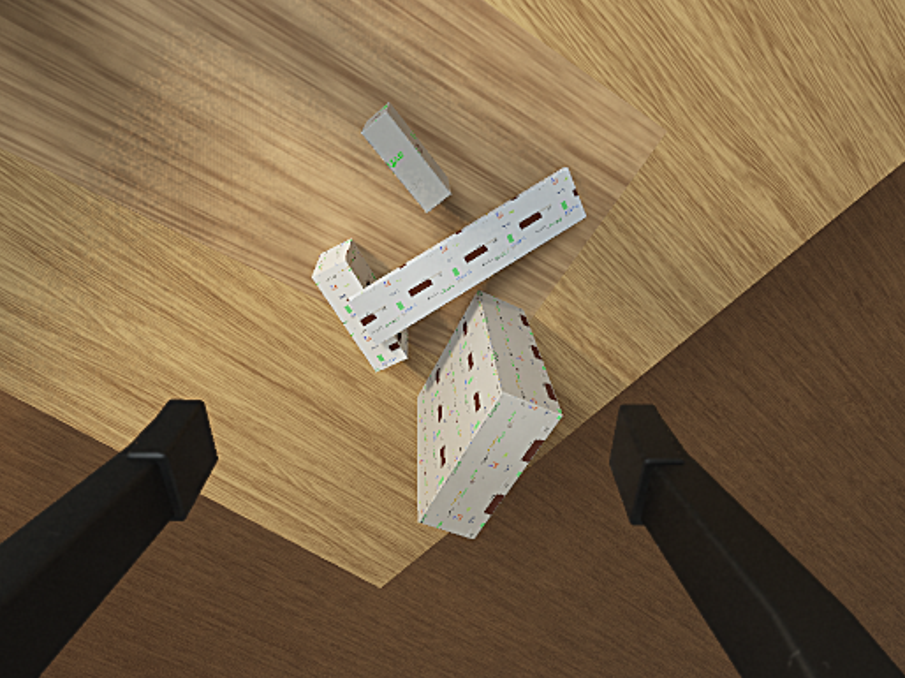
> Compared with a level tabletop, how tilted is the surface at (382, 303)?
around 16°
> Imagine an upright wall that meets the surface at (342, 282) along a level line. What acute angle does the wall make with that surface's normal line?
around 0°
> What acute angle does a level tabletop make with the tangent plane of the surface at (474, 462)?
around 0°
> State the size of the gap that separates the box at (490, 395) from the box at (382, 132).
around 10.7 cm
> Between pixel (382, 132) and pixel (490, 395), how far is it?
around 21.7 cm
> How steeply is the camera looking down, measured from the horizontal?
around 61°
